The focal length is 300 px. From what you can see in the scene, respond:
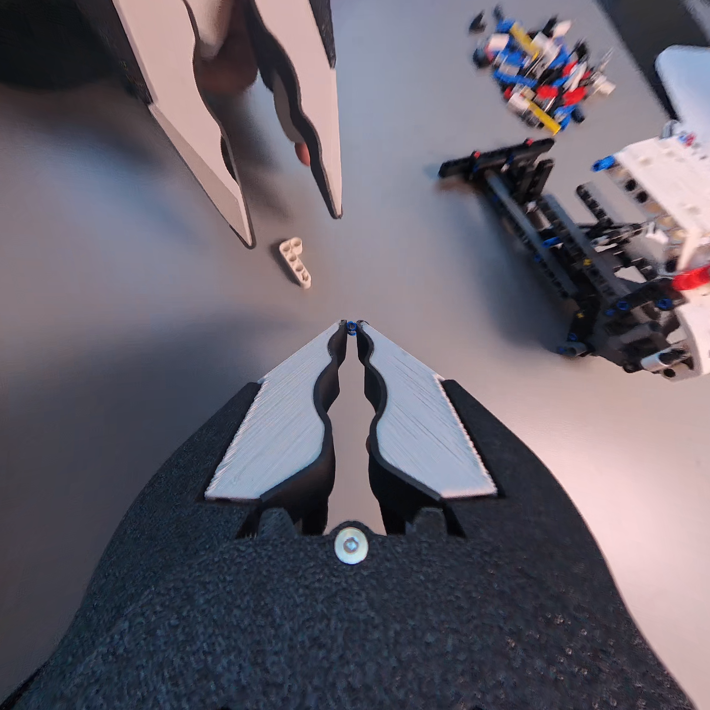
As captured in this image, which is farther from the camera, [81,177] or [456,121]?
[456,121]

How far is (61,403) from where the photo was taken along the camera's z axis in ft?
0.53

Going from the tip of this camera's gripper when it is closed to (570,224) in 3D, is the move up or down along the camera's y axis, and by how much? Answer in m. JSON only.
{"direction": "up", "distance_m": 0.064}

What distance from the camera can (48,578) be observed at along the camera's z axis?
14.4cm

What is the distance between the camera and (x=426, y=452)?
0.241 ft

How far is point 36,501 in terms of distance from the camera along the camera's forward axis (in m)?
0.15

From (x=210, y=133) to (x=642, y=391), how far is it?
0.30m

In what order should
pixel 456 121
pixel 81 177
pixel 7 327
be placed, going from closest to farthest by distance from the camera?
pixel 7 327
pixel 81 177
pixel 456 121

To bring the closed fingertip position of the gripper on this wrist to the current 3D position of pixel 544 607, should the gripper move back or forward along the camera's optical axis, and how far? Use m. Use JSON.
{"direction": "back", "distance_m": 0.108}

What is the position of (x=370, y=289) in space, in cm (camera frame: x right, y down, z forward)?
(1.1, -4.4, 20.0)

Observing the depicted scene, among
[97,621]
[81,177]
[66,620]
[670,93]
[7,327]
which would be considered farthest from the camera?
[670,93]

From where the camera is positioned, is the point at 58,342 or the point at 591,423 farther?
the point at 591,423

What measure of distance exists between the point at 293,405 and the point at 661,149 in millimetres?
215

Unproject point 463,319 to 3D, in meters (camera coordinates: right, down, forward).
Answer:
(0.074, -0.024, 0.203)

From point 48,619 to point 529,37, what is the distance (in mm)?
529

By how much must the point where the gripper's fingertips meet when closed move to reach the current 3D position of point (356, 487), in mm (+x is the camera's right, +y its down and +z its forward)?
(1, 90, 18)

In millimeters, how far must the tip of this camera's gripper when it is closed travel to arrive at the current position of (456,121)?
215

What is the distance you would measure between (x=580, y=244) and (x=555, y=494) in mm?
171

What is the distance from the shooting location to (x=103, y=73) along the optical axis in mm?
211

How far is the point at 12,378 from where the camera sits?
0.16 meters

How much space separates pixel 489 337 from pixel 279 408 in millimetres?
165

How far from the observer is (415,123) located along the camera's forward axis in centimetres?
23.7

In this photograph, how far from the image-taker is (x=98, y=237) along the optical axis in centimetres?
18.5

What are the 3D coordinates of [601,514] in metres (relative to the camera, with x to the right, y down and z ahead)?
(0.152, 0.098, 0.184)

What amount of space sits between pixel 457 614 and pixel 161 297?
0.20 metres

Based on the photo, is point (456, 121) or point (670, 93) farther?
point (670, 93)

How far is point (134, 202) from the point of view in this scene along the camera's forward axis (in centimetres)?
19.3
